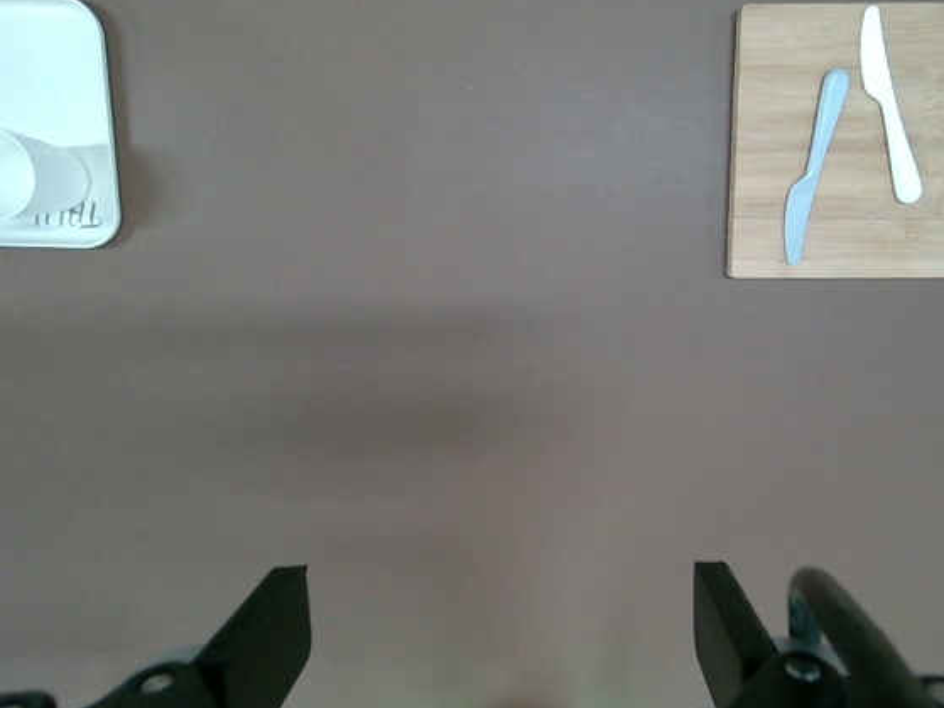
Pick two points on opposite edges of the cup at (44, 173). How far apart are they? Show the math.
True size ≈ 5.8 cm
Edge pixels: (44, 142), (44, 212)
Size in pixels = 212 - 142 = 70 px
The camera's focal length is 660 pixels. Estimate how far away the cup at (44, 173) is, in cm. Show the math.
Distance from the camera = focal length × true size / size in pixels = 660 × 5.8 / 70 = 54.7 cm
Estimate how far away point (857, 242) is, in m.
0.602
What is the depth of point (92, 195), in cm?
60.1
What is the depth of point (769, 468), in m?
0.651
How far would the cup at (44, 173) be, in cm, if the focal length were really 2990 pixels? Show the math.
Distance from the camera = focal length × true size / size in pixels = 2990 × 5.8 / 70 = 247.7 cm
